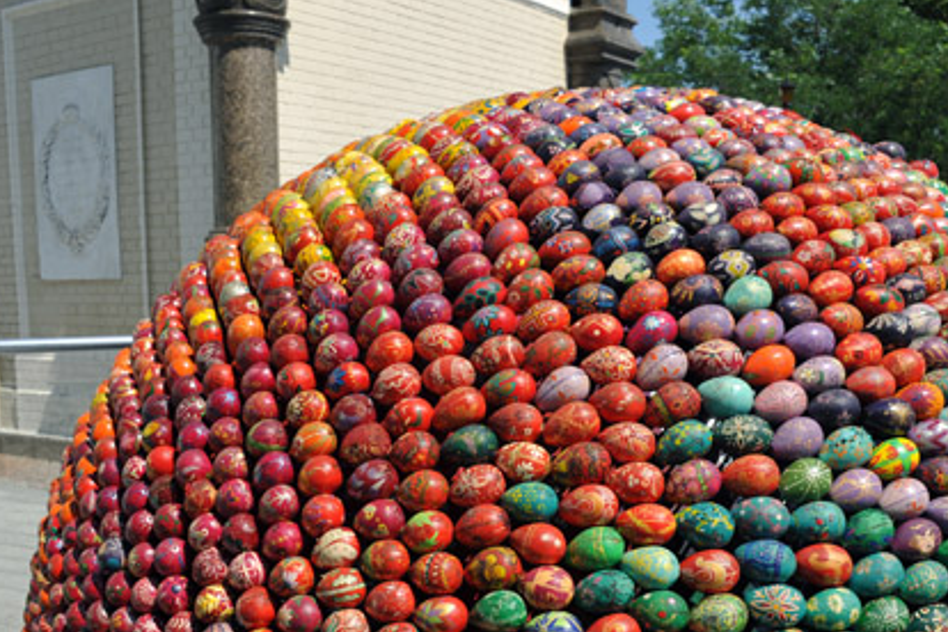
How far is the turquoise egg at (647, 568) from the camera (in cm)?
141.4
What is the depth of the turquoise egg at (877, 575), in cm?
144.8
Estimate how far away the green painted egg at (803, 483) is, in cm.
145.2
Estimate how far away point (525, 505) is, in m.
1.445
